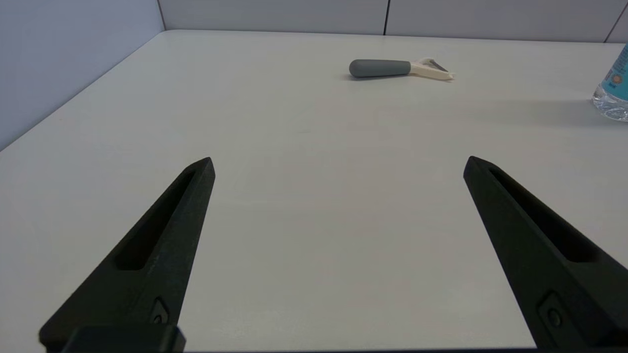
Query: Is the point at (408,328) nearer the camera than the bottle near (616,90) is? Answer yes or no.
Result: yes
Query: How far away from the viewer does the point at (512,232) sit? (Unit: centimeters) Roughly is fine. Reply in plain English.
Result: The z-distance from the camera to the point at (512,232) is 9 cm.
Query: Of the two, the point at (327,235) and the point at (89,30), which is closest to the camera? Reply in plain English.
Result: In this photo, of the point at (327,235) and the point at (89,30), the one closer to the camera is the point at (327,235).
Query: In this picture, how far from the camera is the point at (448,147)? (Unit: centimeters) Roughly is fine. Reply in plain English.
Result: Measured from the camera, the point at (448,147) is 31 cm away.
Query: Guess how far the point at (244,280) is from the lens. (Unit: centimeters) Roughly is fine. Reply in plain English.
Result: In camera coordinates, the point at (244,280) has a depth of 20 cm.
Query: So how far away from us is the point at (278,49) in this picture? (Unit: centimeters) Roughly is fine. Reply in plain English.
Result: Measured from the camera, the point at (278,49) is 53 cm away.
